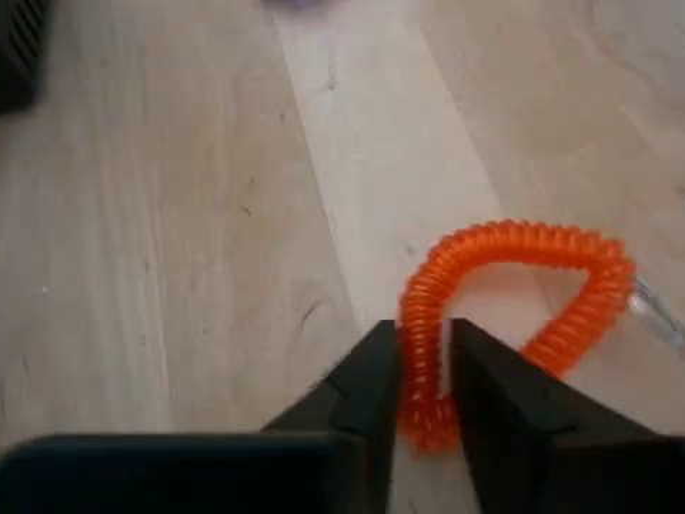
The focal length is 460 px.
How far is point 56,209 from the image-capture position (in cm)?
12.0

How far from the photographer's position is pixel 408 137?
0.385 ft

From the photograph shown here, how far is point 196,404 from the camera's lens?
98 mm

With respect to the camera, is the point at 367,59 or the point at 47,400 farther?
the point at 367,59

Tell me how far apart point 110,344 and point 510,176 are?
0.329 feet

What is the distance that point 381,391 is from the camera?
0.069m

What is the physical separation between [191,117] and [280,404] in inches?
3.08

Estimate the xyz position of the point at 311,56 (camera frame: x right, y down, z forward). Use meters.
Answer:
(-0.008, -0.056, 0.129)

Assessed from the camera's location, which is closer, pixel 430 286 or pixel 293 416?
pixel 293 416

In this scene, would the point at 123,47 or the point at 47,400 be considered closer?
the point at 47,400

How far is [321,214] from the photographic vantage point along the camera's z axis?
11.2cm

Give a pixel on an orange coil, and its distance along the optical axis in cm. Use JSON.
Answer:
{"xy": [572, 330], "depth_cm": 8.6}

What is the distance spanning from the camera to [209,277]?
0.358ft

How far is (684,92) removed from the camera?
0.114 meters

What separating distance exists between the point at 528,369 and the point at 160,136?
10.6cm

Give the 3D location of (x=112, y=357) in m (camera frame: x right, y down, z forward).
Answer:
(-0.050, 0.022, 0.104)

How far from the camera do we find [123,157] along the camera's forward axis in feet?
0.405

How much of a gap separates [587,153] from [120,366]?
0.393 ft
